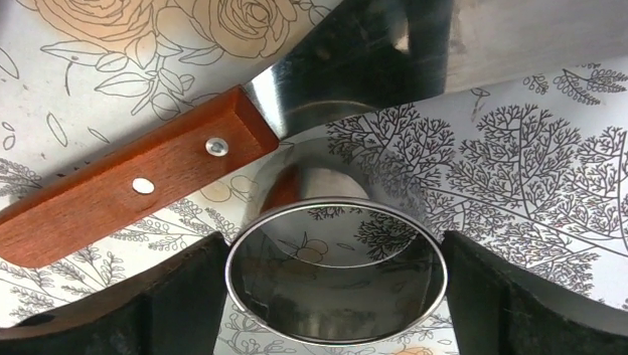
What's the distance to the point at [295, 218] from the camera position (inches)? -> 6.6 in
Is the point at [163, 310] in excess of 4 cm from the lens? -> Yes
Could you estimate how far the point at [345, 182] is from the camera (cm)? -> 13.3 cm
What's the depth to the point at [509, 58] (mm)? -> 123 mm
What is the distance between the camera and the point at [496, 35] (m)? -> 0.119 m
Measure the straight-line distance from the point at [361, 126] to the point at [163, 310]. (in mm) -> 81 mm
